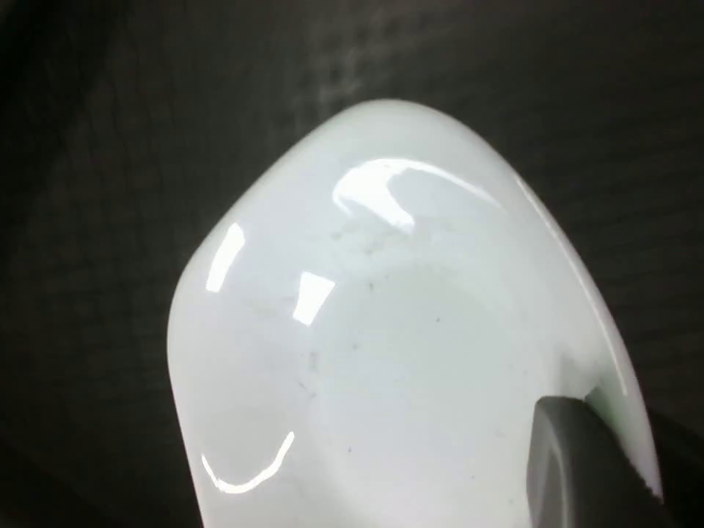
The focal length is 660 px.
Question: At what distance from the camera does the spot at (290, 52) appear? (in cm) Use a full sentence.
Answer: The camera sees the spot at (290, 52) at a depth of 22.3 cm.

Question: i need the depth for the spot at (53, 409)
(in cm) Use a full sentence.
Answer: The distance from the camera to the spot at (53, 409) is 24.6 cm.

Question: the depth at the spot at (207, 81)? (in cm) Use a full sentence.
Answer: The range from the camera to the spot at (207, 81) is 22.7 cm.

Question: How much is the distance from the spot at (53, 409) to the spot at (202, 224)? (in cm) Use a full sentence.
Answer: The actual distance between the spot at (53, 409) and the spot at (202, 224) is close to 9.0 cm.

